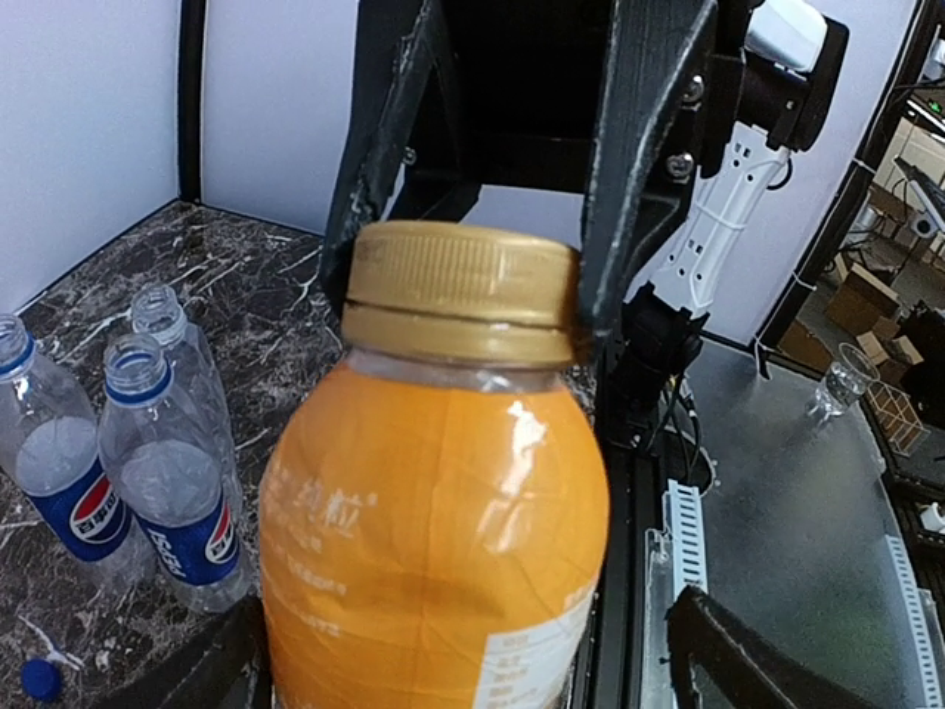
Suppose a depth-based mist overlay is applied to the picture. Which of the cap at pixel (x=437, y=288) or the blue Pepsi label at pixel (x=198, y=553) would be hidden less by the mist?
The cap.
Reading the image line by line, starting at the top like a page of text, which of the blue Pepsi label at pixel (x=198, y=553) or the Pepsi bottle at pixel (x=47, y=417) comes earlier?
The Pepsi bottle.
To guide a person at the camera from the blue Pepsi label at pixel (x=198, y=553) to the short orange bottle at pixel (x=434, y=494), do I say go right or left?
Right.
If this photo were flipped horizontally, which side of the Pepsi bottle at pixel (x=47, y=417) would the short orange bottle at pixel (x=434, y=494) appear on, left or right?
Left.
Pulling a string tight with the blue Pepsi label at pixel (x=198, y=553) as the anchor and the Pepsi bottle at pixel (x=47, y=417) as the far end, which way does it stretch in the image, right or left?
Left.
